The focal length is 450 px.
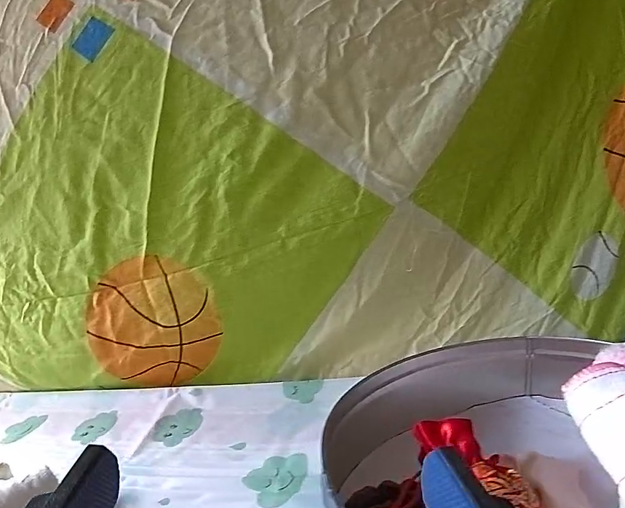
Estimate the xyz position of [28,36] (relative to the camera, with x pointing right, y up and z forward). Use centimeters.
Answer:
(-28.8, 24.8, 36.5)

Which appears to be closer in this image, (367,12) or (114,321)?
(367,12)

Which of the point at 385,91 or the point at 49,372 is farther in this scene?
the point at 49,372

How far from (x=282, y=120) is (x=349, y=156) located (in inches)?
2.57

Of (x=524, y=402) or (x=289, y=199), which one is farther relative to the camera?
(x=289, y=199)

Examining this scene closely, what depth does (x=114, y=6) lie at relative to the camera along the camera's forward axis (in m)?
0.36

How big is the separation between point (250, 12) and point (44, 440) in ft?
1.49

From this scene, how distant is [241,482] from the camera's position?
0.28 metres

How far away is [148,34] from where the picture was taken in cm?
36.6

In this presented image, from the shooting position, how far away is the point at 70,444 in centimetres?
34.5

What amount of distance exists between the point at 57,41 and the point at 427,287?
0.45 metres

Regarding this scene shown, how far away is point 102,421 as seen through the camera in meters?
0.39

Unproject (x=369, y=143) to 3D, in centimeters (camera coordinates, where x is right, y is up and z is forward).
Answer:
(5.1, 9.8, 38.2)

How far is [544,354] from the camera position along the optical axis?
317 mm

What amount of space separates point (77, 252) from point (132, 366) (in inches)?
5.26

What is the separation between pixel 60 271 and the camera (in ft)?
1.32

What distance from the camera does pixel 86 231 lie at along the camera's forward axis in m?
0.40

